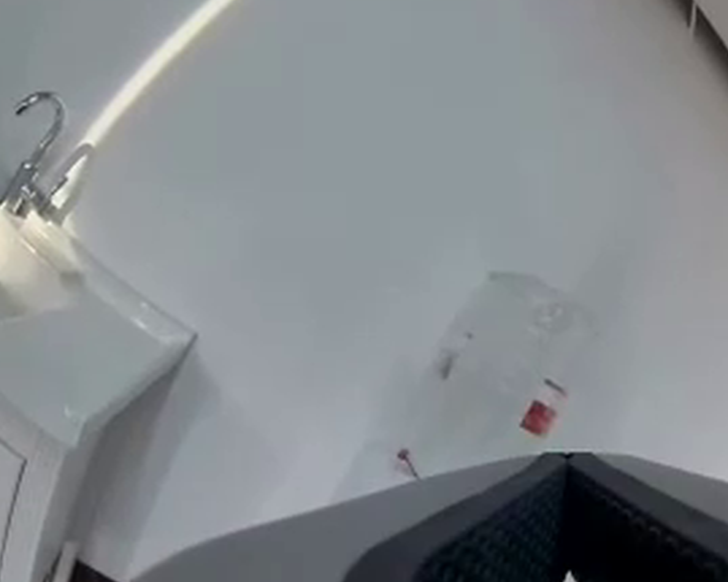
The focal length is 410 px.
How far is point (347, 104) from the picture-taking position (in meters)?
1.042

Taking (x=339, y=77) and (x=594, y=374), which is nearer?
(x=339, y=77)

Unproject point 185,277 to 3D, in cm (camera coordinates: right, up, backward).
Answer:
(-42.1, 2.7, -103.6)

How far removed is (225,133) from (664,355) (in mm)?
1547

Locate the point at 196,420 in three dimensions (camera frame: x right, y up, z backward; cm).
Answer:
(-41.8, -30.7, -106.0)

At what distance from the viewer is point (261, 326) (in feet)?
3.489

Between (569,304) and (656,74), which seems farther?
(656,74)

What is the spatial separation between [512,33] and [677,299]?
44.34 inches

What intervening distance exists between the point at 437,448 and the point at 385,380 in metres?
0.374

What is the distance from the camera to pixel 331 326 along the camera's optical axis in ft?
3.543

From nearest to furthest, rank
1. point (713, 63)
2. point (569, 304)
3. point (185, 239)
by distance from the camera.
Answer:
point (569, 304) → point (185, 239) → point (713, 63)

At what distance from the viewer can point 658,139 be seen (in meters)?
1.149

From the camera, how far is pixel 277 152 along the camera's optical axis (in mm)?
1037

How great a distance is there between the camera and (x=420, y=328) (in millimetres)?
1103

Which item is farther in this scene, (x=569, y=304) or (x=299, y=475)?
(x=299, y=475)

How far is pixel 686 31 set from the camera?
3.707ft

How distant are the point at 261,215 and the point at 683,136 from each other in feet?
4.843

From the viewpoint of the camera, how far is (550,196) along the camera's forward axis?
1.117m

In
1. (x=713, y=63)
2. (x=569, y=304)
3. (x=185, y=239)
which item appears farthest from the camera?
(x=713, y=63)

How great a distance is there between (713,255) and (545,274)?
83.6cm

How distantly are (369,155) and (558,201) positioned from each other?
0.573 metres

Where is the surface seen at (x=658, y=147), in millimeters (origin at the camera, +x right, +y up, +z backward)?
(1014, 531, -1152)

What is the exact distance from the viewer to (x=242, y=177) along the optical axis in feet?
3.387
